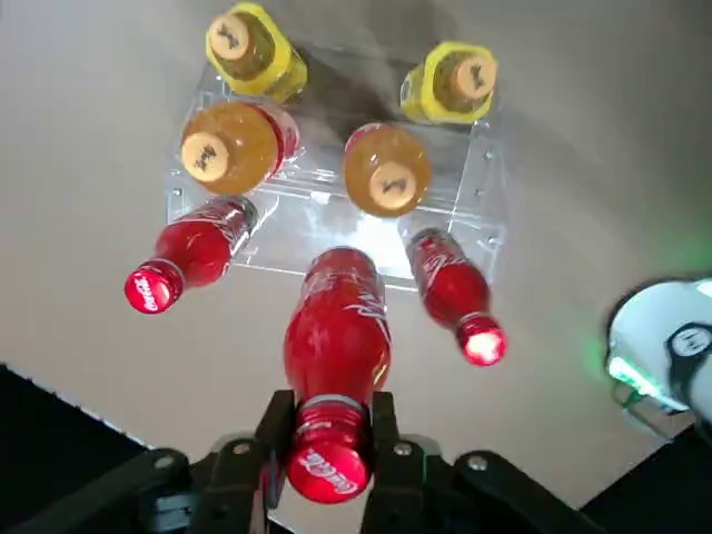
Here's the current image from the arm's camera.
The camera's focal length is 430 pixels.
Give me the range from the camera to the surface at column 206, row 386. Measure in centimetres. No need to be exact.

66 cm.

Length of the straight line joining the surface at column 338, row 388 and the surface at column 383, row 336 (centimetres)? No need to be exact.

4 cm.

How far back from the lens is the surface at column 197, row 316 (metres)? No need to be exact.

0.62 m.

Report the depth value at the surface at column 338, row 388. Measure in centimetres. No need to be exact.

16 cm.

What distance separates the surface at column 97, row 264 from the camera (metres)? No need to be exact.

0.59 m.

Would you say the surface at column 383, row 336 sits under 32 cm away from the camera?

Yes.

